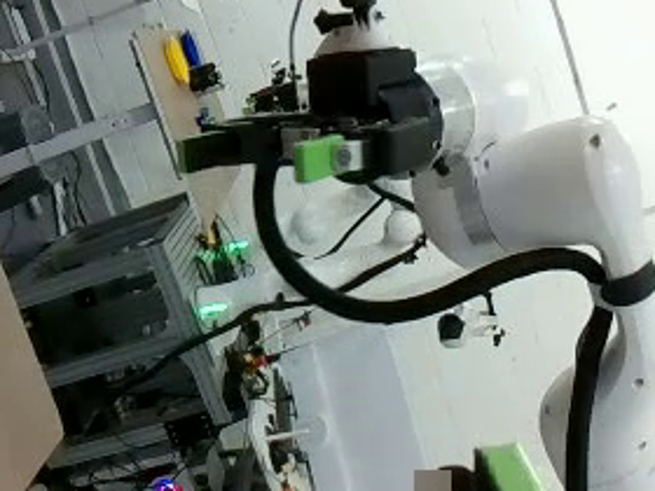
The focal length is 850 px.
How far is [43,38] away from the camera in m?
3.616

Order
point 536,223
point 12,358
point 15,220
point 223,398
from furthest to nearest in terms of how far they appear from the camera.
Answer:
1. point 15,220
2. point 223,398
3. point 12,358
4. point 536,223

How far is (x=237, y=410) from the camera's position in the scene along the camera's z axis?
2.692 meters

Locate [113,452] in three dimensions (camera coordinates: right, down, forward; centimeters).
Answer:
(-71.1, 69.9, 273.8)

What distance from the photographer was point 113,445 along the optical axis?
2722mm

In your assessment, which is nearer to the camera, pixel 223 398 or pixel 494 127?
pixel 494 127

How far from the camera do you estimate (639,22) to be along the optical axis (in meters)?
3.918

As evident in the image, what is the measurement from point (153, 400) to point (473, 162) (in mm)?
2373

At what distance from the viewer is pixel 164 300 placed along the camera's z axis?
2.660 m

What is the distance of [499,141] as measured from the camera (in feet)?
2.129

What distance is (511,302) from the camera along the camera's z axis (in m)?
4.177

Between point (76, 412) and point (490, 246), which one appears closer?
point (490, 246)

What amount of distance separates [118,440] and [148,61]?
4.130 ft

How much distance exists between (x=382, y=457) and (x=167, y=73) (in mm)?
1372

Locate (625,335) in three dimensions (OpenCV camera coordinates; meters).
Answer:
(0.228, 0.067, 0.619)

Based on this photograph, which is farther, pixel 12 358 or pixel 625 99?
pixel 625 99

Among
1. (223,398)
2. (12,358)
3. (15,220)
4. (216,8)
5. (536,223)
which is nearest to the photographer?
(536,223)

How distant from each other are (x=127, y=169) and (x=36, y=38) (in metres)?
0.789

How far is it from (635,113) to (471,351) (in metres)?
1.449

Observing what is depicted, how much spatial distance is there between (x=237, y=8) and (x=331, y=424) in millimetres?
2199

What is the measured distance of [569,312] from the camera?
418.0cm

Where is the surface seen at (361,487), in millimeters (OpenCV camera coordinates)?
(121, 786, 2699)

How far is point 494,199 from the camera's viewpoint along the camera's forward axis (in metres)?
0.632
